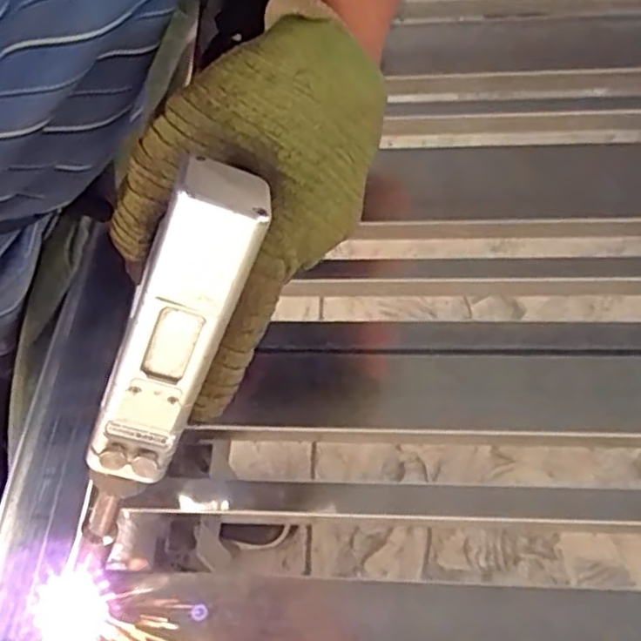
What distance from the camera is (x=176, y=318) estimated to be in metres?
0.253

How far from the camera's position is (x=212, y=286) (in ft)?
0.799

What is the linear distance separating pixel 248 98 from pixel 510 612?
10.78 inches

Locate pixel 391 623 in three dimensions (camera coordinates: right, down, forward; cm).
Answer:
(3.6, 15.3, 34.5)

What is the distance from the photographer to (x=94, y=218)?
46.3cm

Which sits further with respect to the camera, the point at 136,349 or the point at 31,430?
the point at 31,430

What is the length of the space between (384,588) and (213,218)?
0.735ft

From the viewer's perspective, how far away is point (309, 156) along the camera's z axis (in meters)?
0.271

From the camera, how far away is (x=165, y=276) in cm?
24.1

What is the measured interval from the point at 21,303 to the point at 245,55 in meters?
0.256

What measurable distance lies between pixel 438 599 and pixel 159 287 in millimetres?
221

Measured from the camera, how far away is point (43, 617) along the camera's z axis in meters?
0.344

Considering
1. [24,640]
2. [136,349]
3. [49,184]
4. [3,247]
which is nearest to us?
[136,349]

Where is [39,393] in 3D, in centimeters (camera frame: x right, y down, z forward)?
(-16.9, 4.4, 41.1)

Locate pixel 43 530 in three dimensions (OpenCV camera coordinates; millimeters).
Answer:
(-149, 113, 367)

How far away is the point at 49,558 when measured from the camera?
0.360 metres

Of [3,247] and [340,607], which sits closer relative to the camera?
[340,607]

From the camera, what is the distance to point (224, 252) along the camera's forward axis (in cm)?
23.7

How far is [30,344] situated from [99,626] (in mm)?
185

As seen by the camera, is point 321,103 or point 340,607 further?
point 340,607

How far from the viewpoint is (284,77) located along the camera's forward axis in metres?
0.270

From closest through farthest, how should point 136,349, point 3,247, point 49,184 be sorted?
1. point 136,349
2. point 49,184
3. point 3,247

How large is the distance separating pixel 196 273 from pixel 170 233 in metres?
0.017
